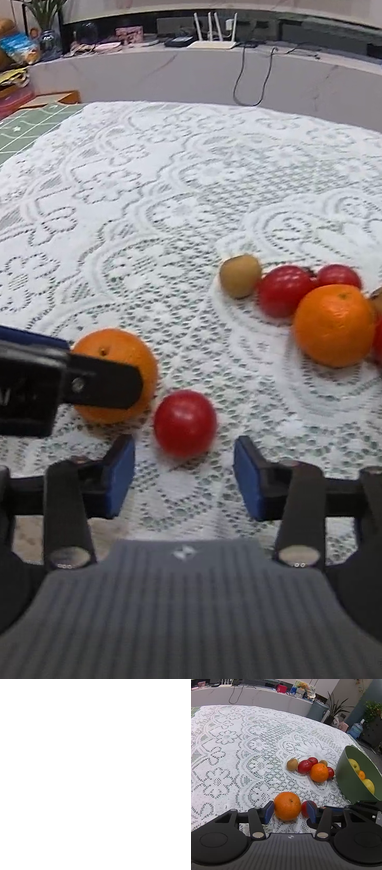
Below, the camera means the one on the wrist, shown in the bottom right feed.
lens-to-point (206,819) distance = 0.129 m
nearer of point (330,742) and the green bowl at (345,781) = The green bowl at (345,781)
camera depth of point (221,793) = 0.165 m
